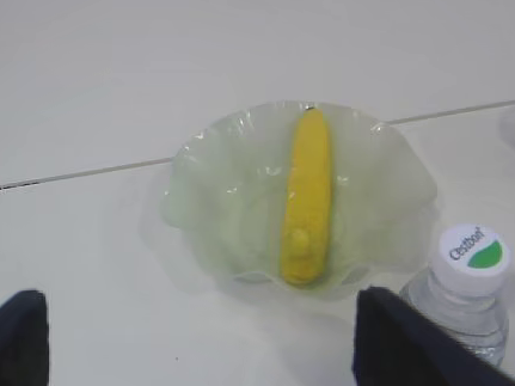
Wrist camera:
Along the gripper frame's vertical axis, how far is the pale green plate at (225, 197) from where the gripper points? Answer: Down 13.6 centimeters.
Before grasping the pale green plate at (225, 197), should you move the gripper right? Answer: Yep.
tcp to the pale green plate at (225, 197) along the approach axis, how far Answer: 39.8 centimeters.
